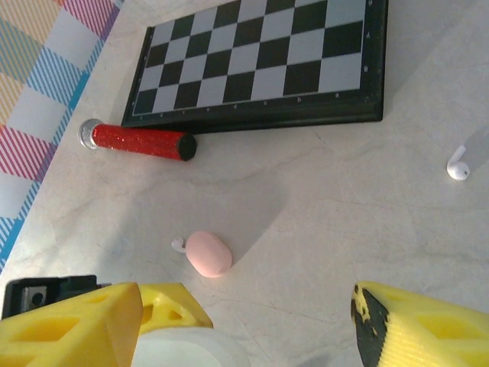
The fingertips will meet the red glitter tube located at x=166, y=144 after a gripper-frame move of 10.1 centimeters to the left, 5.7 centimeters down and 31.3 centimeters forward.
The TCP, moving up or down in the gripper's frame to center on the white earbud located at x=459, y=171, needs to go 3.3 centimeters down.
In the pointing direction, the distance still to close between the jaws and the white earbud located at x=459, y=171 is 17.3 centimeters.
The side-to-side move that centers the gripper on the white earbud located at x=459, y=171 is 19.0 centimeters to the right.
